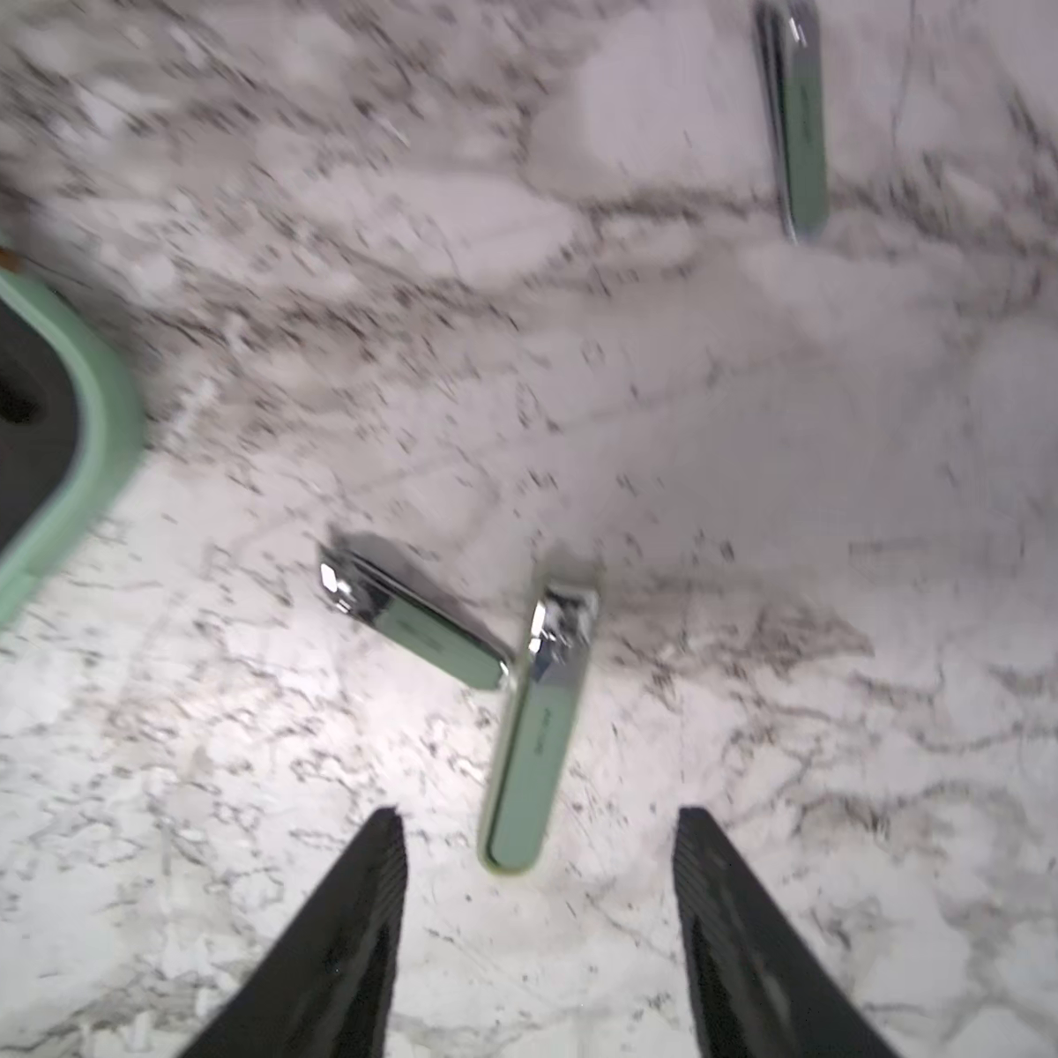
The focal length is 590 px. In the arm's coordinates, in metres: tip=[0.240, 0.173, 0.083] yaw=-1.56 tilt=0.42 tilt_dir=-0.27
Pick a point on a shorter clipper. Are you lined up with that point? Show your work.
Shorter clipper: at (416, 615)
Spot straight below the gripper: (516, 688)
Error right in the image: about -0.028 m
Error up in the image: about 0.021 m
Image right, in the arm's axes = (cos(yaw), sin(yaw)) = (cos(-1.56), sin(-1.56)) = (0.011, -1.000)
Image up, in the arm's axes = (-sin(yaw), cos(yaw)) = (1.000, 0.011)
Move = error right * image right + error up * image up = -0.028 * (0.011, -1.000) + 0.021 * (1.000, 0.011) = (0.021, 0.028) m
Target = tip + move = (0.240, 0.173) + (0.021, 0.028) = (0.261, 0.201) m
Length of the move = sqrt(0.021^2 + 0.028^2) = 0.035 m
Lined up (within 0.02 m)? 0.035 >= 0.02, so no
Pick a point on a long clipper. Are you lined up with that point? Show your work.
Long clipper: at (535, 734)
Spot straight below the gripper: (516, 688)
Error right in the image: about 0.005 m
Error up in the image: about -0.013 m
Image right, in the arm's axes = (cos(yaw), sin(yaw)) = (cos(-1.56), sin(-1.56)) = (0.011, -1.000)
Image up, in the arm's axes = (-sin(yaw), cos(yaw)) = (1.000, 0.011)
Move = error right * image right + error up * image up = 0.005 * (0.011, -1.000) + (-0.013) * (1.000, 0.011) = (-0.013, -0.005) m
Target = tip + move = (0.240, 0.173) + (-0.013, -0.005) = (0.227, 0.168) m
Length of the move = sqrt((-0.013)^2 + (-0.005)^2) = 0.014 m
Lined up (within 0.02 m)? 0.014 < 0.02, so yes
